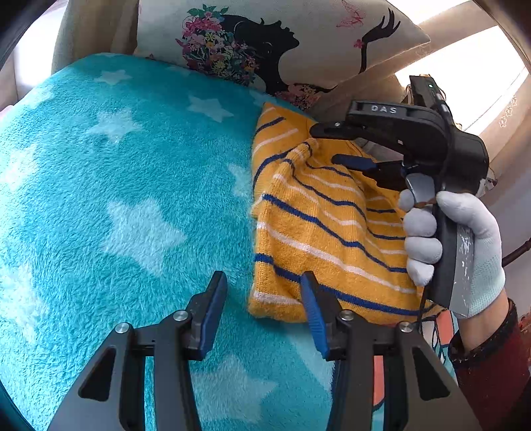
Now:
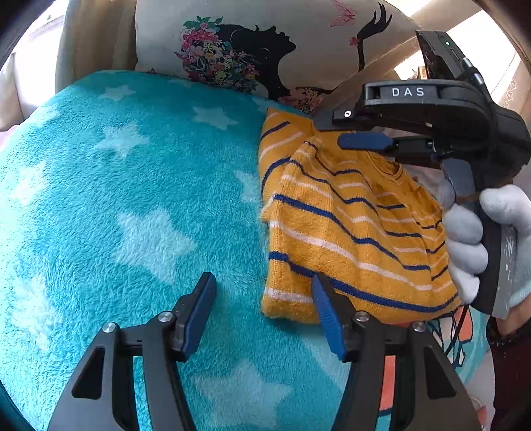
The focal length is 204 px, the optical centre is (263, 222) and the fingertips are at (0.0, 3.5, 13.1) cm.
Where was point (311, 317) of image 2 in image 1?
[295, 318]
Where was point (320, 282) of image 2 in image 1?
[309, 283]
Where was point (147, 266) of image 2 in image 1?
[136, 257]
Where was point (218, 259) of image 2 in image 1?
[207, 253]
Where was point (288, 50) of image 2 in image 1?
[291, 46]
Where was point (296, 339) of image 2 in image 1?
[281, 336]
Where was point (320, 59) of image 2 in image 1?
[322, 57]
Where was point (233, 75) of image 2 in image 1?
[232, 66]
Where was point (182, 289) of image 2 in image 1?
[169, 282]
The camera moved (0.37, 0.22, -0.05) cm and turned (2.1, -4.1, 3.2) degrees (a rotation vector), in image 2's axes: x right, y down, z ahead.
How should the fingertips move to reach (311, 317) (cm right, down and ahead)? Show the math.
Same point in image 1: (295, 318)
Lens distortion: too large to triangulate
Depth by eye ~ 11.5 cm
Right of the camera ~ 3.0 cm
Down from the camera ~ 5.9 cm
From the fingertips = (right, down, depth) - fingertips = (3.0, 5.9, 11.5) - (0.0, 3.5, 13.1) = (3.0, 2.4, -1.6) cm
Between the fingers? no
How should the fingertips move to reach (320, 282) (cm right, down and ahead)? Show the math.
Same point in image 1: (309, 283)
Lens distortion: small
Corrected for the turn = (309, 283) rotated by (-2.1, 4.1, -3.2) degrees = (329, 289)
Parallax in x = 329 - 320 = 9 px, too small to triangulate
Depth by eye ~ 10.3 cm
Right of the camera ~ 3.1 cm
Down from the camera ~ 3.2 cm
From the fingertips = (right, down, depth) - fingertips = (3.1, 3.2, 10.3) - (0.0, 3.5, 13.1) = (3.1, -0.3, -2.8) cm
Between the fingers? maybe
